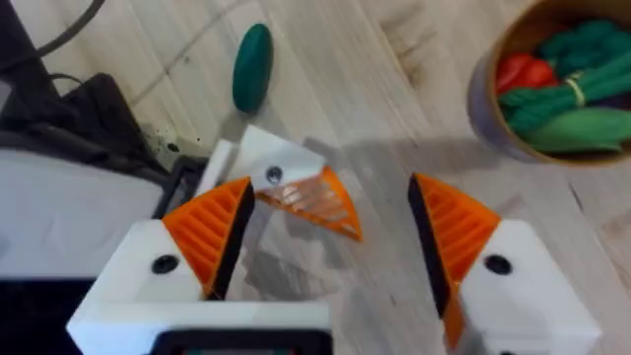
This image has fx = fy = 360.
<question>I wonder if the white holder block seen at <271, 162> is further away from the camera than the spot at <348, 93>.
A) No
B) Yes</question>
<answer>A</answer>
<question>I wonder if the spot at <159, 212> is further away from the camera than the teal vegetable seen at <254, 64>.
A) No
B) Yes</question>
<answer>A</answer>
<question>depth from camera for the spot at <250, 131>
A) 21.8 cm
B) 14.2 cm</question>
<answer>A</answer>
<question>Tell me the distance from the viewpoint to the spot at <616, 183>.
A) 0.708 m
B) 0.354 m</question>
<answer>B</answer>
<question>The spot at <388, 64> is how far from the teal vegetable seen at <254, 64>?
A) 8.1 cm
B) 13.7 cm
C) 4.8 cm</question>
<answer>B</answer>
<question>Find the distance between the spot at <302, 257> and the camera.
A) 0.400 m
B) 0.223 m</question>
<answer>A</answer>
